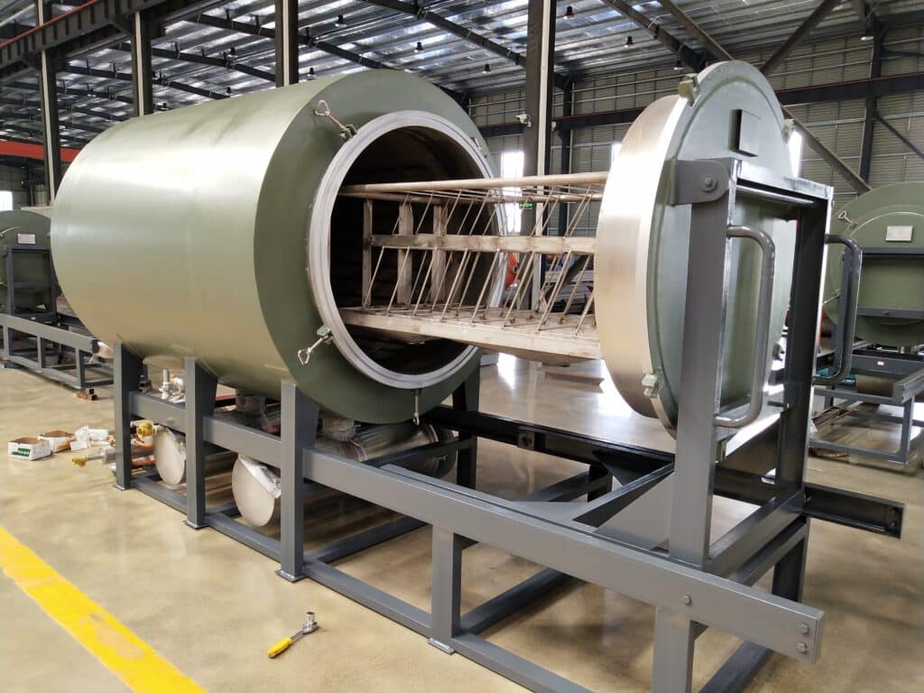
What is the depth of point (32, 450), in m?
5.131
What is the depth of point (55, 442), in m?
5.312
